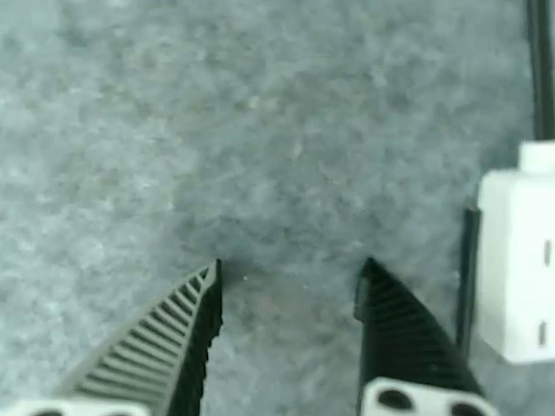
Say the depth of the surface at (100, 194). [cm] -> Roughly 11.1 cm.
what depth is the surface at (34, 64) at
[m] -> Roughly 0.102 m.
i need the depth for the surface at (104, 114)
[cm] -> Roughly 10.6 cm.
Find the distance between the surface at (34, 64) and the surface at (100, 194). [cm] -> Roughly 3.5 cm.
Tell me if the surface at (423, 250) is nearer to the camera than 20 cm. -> Yes.
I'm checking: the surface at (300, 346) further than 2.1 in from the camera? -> Yes.
